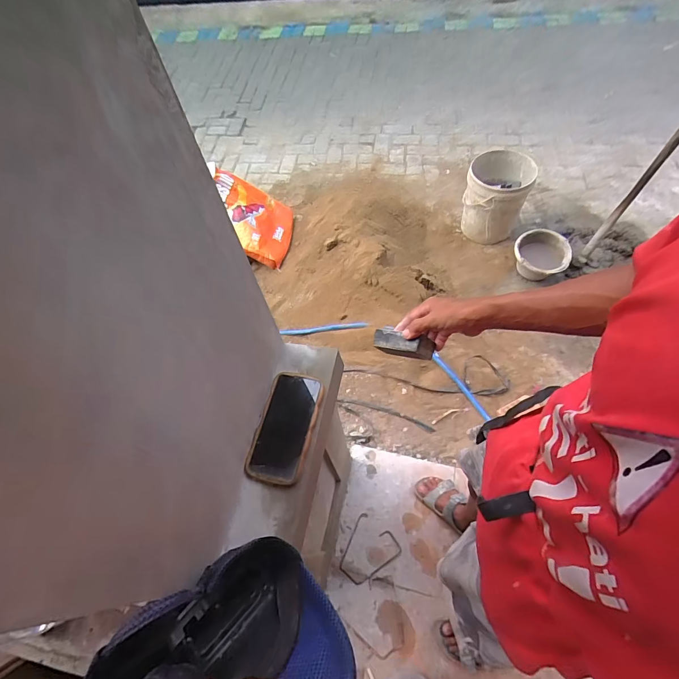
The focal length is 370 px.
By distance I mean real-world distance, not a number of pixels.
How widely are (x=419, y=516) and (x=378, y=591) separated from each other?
9.61 inches

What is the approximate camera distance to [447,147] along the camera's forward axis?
7.341ft

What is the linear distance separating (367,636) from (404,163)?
2.236 metres

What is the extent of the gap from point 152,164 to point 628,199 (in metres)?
1.794

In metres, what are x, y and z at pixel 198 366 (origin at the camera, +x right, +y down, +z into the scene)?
(-0.135, 0.026, 0.355)

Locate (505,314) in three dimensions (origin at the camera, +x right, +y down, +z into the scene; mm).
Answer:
(235, -36, 524)

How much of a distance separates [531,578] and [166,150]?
22.67 inches

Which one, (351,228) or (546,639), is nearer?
(546,639)

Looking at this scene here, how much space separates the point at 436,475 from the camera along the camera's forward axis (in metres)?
1.251

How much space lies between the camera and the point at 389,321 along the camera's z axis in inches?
60.98

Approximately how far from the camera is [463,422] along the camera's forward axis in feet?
4.475

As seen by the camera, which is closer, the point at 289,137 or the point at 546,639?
the point at 546,639

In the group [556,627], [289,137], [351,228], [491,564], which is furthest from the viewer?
[289,137]

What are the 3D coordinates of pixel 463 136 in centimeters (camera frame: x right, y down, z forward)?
(75.7, -123.9, 227.2)

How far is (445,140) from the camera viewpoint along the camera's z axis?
2.261 meters

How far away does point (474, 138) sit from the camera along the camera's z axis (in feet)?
7.426

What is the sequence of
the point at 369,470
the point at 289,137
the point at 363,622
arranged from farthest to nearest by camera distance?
the point at 289,137
the point at 369,470
the point at 363,622

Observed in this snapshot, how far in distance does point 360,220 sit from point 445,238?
45.6 cm

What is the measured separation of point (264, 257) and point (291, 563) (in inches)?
62.71

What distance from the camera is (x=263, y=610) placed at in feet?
1.325

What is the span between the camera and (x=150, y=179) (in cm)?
26.8

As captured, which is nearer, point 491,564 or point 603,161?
point 491,564

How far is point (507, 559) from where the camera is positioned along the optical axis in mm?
486
